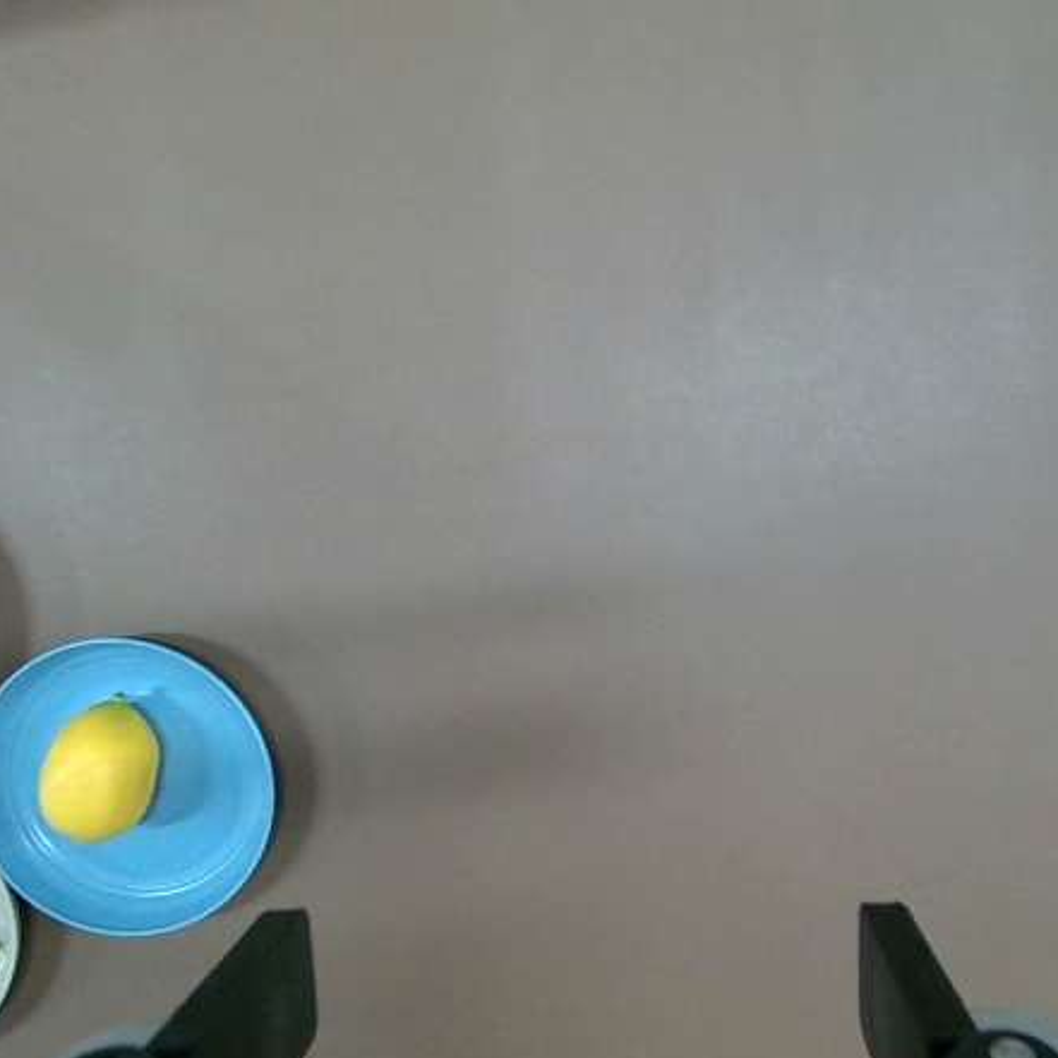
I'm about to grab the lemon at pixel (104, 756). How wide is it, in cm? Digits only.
6.3
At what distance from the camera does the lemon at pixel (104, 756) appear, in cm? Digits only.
55.7
